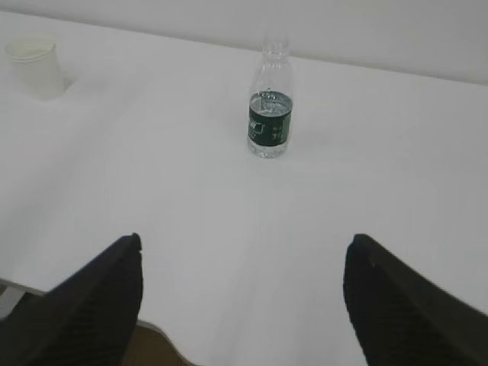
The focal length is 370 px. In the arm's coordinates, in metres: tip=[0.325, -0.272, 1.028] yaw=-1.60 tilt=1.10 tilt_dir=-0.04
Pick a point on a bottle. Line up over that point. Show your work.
Bottle: pixel (271, 103)
Spot straight below the gripper: below the picture
Gap right in the picture ~ 0.051 m
Gap up in the picture ~ 0.306 m
Picture right, in the arm's axes = (cos(yaw), sin(yaw)) = (cos(-1.60), sin(-1.60)) = (-0.029, -1.000)
Picture up, in the arm's axes = (-sin(yaw), cos(yaw)) = (1.000, -0.029)
Move = gap right * picture right + gap up * picture up = 0.051 * (-0.029, -1.000) + 0.306 * (1.000, -0.029) = (0.305, -0.060) m
New position = tip + move = (0.325, -0.272) + (0.305, -0.060) = (0.630, -0.332) m
Distance to move = sqrt(0.305**2 + (-0.060)**2) = 0.311 m
Lined up already (within 0.02 m)? 0.311 >= 0.02, so no
